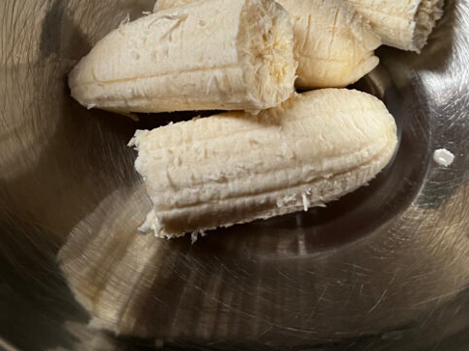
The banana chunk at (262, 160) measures 30 mm across.
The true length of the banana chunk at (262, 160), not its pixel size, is 76 mm.
